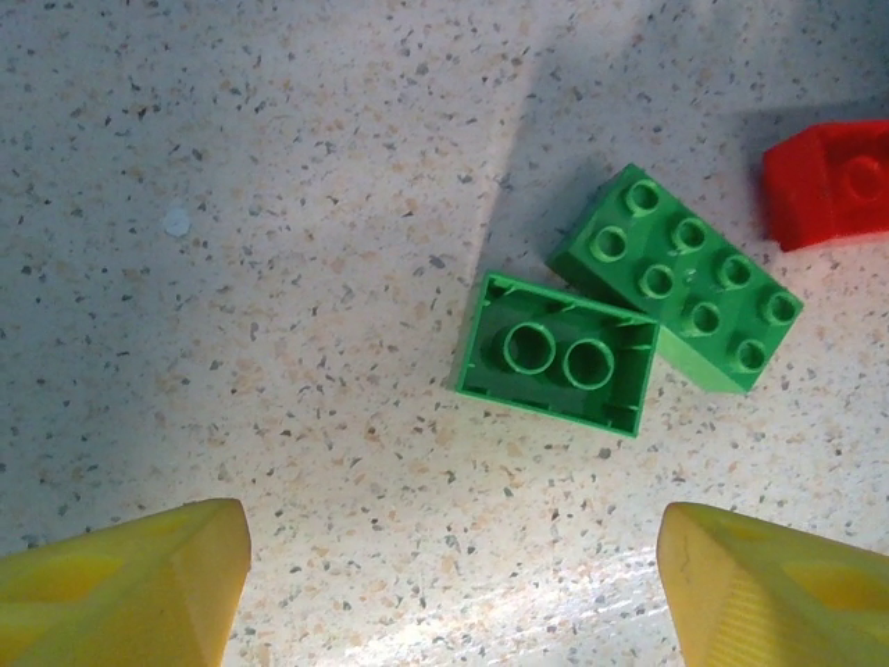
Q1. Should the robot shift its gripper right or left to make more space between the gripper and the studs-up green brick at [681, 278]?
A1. Left.

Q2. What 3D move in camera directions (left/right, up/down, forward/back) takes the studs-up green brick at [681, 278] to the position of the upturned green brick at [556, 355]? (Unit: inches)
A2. Left: 1.4 inches; down: 0.8 inches; back: 0.1 inches.

